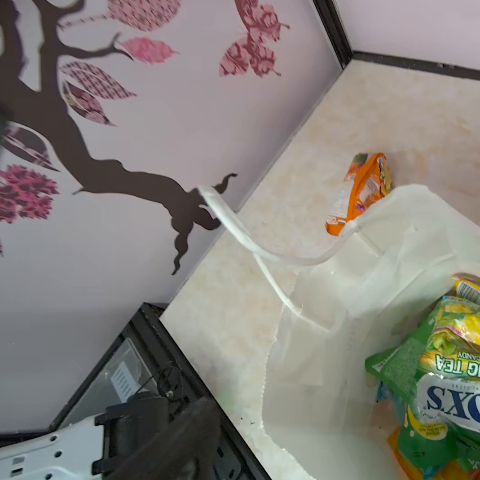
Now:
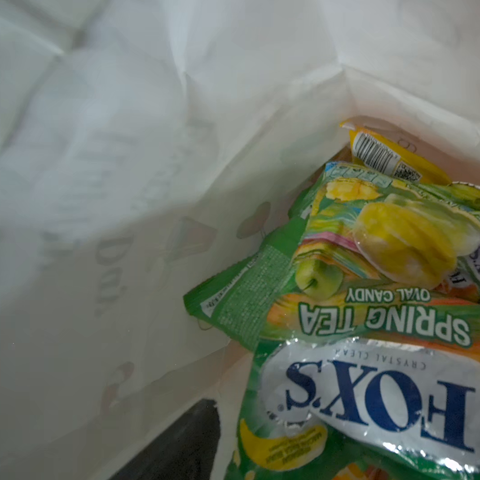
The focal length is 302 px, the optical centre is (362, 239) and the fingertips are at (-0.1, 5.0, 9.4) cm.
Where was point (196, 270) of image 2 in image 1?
[373, 346]
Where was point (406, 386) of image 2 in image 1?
out of view
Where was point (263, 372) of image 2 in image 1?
[418, 386]
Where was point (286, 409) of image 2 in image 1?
[427, 409]
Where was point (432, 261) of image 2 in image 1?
out of view
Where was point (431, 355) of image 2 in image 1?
out of view
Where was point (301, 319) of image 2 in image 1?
[436, 361]
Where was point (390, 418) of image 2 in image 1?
out of view
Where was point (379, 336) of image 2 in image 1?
[474, 379]
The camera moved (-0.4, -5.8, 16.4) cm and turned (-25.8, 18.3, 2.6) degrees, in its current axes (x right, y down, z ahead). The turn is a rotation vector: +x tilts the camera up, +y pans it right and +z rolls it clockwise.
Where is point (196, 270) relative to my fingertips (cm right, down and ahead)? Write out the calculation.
In image 1: (373, 346)
Lens distortion: small
Without the rotation = (373, 346) rotated by (25.8, -18.3, -2.6) degrees = (276, 208)
Disparity in x = 276 − 196 = 80 px
Pixels from centre = 276 − 362 = -86 px
Depth = (focal length × move right − pixels from centre × move ahead) ÷ disparity = (302 × (-0.4) − (-86) × 16.4) ÷ 80 = (-120.8 − (-1410.4)) ÷ 80 = 1289.6 ÷ 80 = 16.1 cm
Right of the camera = (x − centre x) × depth ÷ focal length = (196 − 362) × 16.1 ÷ 302 = -8.8 cm
Down from the camera = (y − centre y) × depth ÷ focal length = (270 − 239) × 16.1 ÷ 302 = 1.7 cm
Offset = (right, down, depth) − fingertips = (-8.8, 1.7, 16.1) − (-0.1, 5.0, 9.4) = (-8.7, -3.3, 6.7) cm
Would the fingertips close on that exact spot? no
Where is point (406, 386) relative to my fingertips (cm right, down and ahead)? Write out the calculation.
In image 1: out of view, so can't triangulate
Estimated depth ≈ 10.6 cm
Right of the camera ≈ 1.6 cm
Down from the camera ≈ 4.8 cm
Offset = (right, down, depth) − fingertips = (1.6, 4.8, 10.6) − (-0.1, 5.0, 9.4) = (1.7, -0.2, 1.2) cm
Would the fingertips close on that exact spot? maybe
